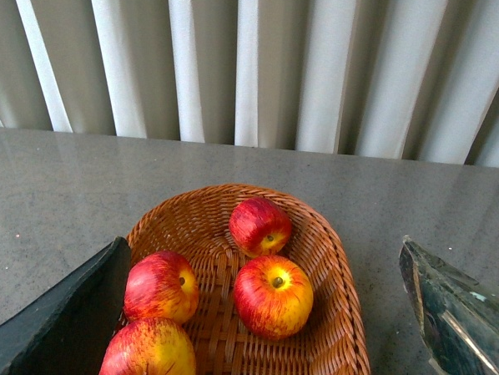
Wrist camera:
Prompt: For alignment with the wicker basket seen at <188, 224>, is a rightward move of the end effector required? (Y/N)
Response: N

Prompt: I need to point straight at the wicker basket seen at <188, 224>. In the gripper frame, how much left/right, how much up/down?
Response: left 6.4cm and down 19.6cm

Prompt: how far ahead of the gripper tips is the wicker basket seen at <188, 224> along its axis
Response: approx. 26.6cm

